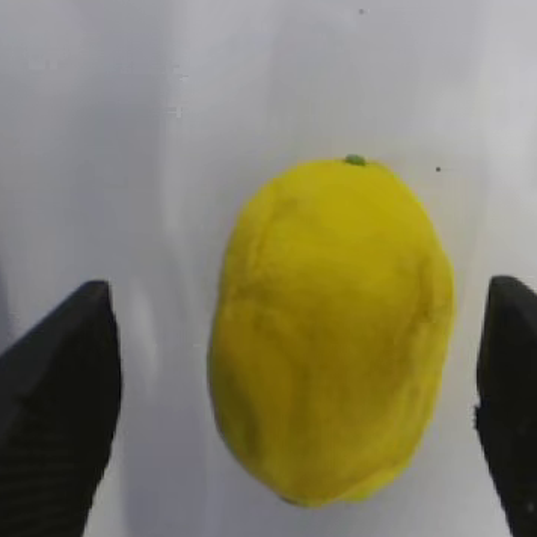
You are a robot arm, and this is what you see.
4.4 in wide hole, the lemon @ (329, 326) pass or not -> yep
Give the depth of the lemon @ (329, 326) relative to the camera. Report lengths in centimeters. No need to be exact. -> 13 cm
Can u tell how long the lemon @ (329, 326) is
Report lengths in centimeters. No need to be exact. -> 7 cm
